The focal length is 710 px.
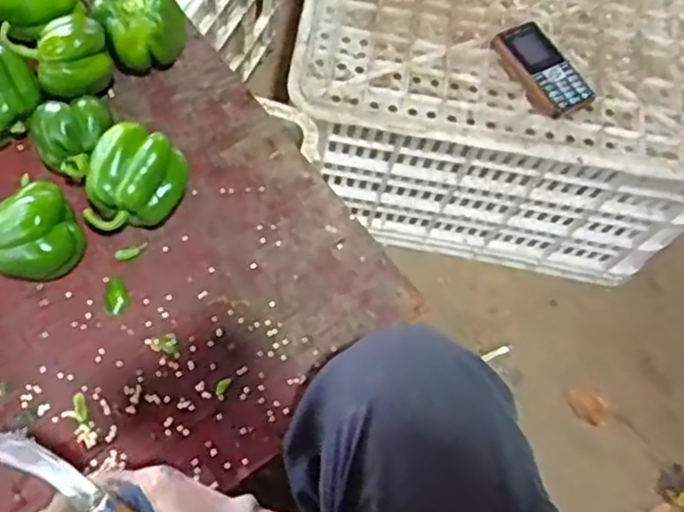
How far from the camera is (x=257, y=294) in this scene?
609 millimetres

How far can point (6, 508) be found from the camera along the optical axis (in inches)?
20.19

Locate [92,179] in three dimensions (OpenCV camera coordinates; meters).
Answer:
(-0.208, -0.063, 0.560)

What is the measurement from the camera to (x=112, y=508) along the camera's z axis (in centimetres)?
42.6

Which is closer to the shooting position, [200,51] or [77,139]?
[77,139]

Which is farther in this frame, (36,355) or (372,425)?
(36,355)

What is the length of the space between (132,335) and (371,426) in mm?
229

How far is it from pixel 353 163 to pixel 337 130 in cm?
6.0

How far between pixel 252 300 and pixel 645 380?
2.010 ft

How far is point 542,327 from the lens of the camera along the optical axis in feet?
3.223

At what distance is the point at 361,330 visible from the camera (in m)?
0.623

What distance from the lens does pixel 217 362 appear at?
0.579m

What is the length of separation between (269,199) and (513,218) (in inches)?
15.27

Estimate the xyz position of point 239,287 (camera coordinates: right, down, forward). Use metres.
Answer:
(-0.093, 0.027, 0.607)

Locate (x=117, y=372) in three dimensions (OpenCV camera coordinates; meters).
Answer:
(-0.187, 0.096, 0.563)

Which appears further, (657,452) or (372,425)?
(657,452)

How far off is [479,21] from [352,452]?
0.563m

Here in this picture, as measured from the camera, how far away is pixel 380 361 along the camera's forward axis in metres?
0.485

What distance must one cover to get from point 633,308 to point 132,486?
0.771m

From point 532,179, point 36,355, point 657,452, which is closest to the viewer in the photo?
point 36,355

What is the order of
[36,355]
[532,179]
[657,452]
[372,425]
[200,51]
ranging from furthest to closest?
[657,452] → [532,179] → [200,51] → [36,355] → [372,425]

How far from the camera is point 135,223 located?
0.600 meters

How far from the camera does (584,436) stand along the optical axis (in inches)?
36.98
